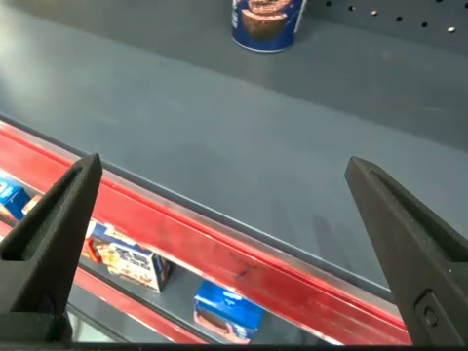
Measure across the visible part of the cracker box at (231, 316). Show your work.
True size ~ 9.4 cm
Edges: (195, 296), (256, 330)
Size in pixels = sqrt((256 - 195)**2 + (330 - 296)**2) = 70 px
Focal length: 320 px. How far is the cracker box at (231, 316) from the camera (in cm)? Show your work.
Distance = focal length * true size / size in pixels = 320 * 9.4 / 70 = 43.0 cm
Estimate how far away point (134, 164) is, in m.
0.249
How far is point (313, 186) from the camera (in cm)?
24.2
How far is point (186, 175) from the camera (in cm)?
24.4
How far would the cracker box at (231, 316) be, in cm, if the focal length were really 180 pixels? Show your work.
Distance = focal length * true size / size in pixels = 180 * 9.4 / 70 = 24.2 cm
